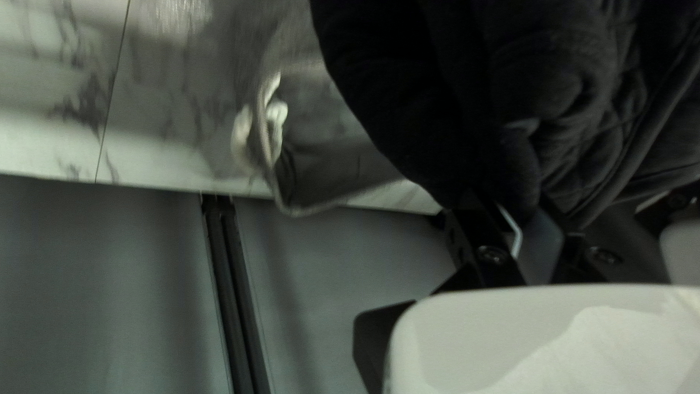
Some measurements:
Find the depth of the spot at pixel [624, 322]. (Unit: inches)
2.9 in.
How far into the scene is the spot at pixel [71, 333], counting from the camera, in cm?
37.9 cm.
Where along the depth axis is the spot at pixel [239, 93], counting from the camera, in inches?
17.0 in.
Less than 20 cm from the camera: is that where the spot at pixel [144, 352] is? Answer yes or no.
No.
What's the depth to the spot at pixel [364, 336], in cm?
9.8 cm.
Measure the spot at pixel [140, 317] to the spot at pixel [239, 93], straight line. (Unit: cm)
26.9 cm.
